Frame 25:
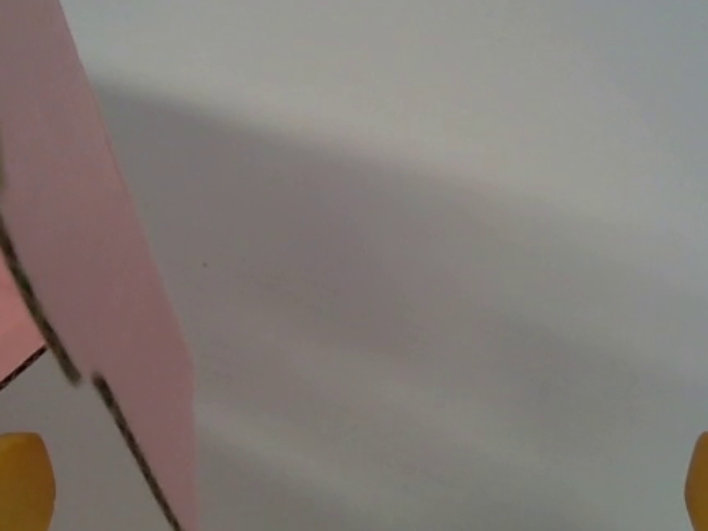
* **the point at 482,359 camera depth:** 23.2 cm.
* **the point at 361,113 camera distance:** 31.3 cm.
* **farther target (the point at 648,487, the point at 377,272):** The point at 377,272.
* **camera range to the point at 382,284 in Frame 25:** 25.2 cm.
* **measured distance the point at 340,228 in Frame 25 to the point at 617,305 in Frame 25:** 11.4 cm.
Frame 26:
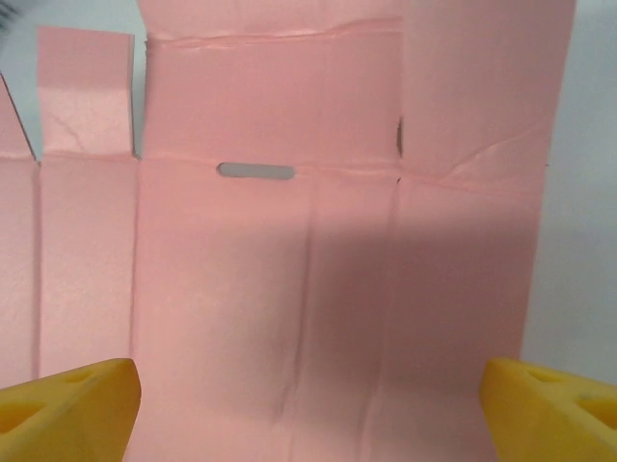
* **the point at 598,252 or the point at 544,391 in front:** The point at 544,391.
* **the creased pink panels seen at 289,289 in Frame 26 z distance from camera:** 13.6 cm.
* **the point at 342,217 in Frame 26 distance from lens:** 13.0 cm.
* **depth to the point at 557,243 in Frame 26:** 13.8 cm.
